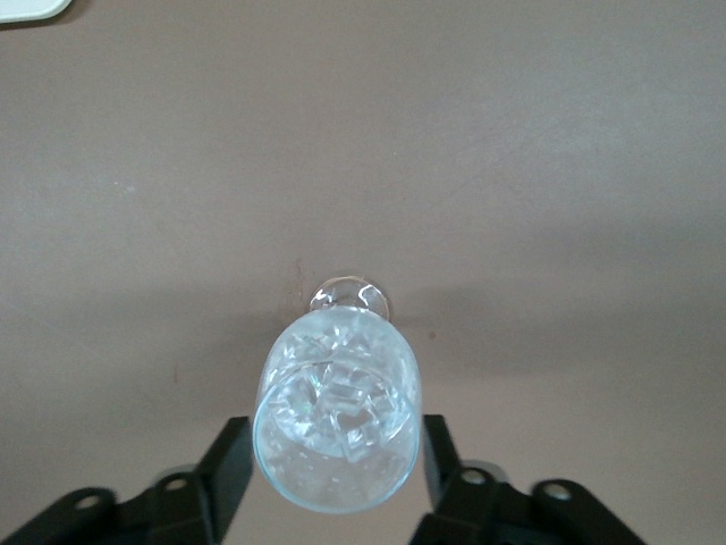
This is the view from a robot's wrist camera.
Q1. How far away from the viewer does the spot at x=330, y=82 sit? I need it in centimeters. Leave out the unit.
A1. 33.7

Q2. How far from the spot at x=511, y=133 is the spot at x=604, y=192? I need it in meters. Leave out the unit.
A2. 0.089

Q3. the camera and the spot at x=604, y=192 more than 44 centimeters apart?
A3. no

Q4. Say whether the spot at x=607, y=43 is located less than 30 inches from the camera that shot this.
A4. yes

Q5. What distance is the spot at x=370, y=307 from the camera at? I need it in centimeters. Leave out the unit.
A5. 35.7

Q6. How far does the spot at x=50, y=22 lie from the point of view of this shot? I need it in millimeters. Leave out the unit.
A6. 331

